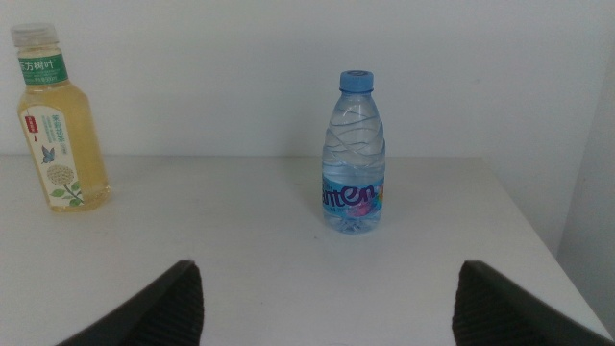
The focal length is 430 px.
More than 20 cm between the camera and the point at (38, 304)? Answer yes or no.

Yes

Need the closer of the point at (108, 230) and the point at (426, 161) to the camera. Answer in a sentence.

The point at (108, 230) is nearer the lens.

Estimate depth: the point at (498, 246). In centimeters, please. Tell me briefly.

About 43.4 cm from the camera.

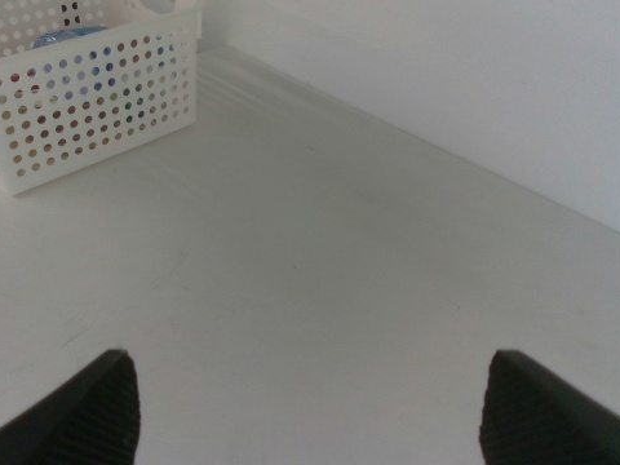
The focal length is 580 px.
More than 74 cm between the camera and the point at (442, 423)? Answer yes or no.

No

Need the closer of the point at (499, 344) and the point at (403, 200) to the camera. Answer in a sentence.

The point at (499, 344) is nearer the lens.

Estimate depth: the point at (457, 372). In centimeters, please. Tell me briefly.

About 44.4 cm from the camera.

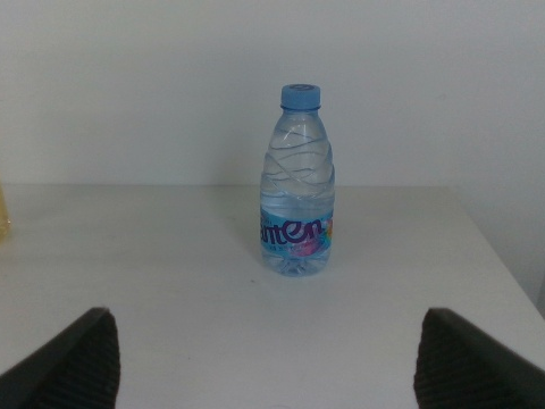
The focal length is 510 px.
More than 100 cm between the camera and the point at (460, 59)? Answer yes or no.

No

Need the closer of the point at (152, 322) and the point at (407, 230) to the camera. Answer in a sentence.

The point at (152, 322) is nearer the lens.

Estimate depth: the point at (157, 311). In centimeters, please. Tell me briefly.

About 41.0 cm from the camera.

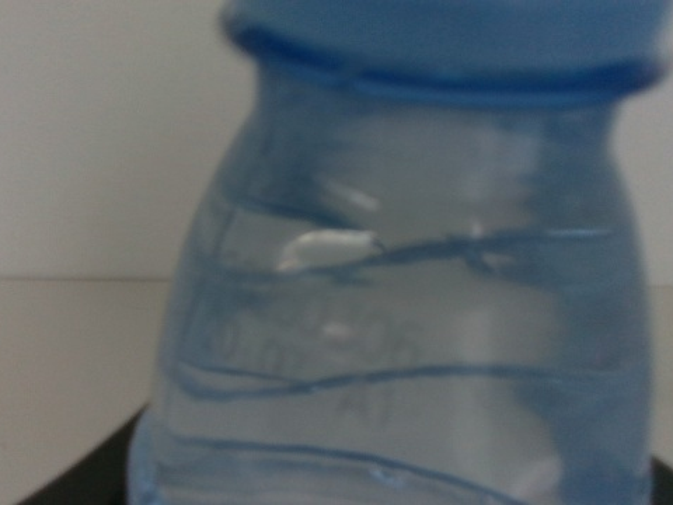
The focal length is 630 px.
More than 40 cm between the camera and the point at (414, 244)? Answer yes or no.

No

Need the closer of the point at (135, 484) and the point at (585, 348) to the camera. Answer in a sentence.

The point at (135, 484) is nearer the lens.

Estimate depth: the point at (290, 355). In centimeters, please. Tell me briefly.

About 22.8 cm from the camera.

